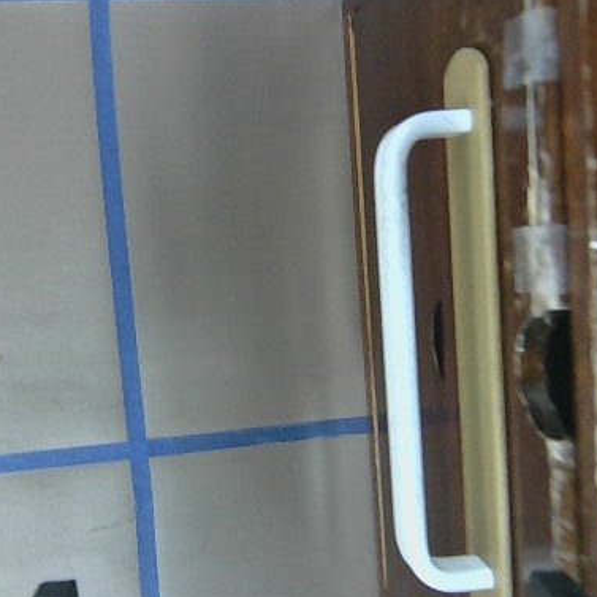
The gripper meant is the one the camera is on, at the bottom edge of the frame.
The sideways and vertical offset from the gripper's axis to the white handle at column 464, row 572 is 6.5 centimeters right and 3.9 centimeters down.
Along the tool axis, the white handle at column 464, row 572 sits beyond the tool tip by 9.4 centimeters.
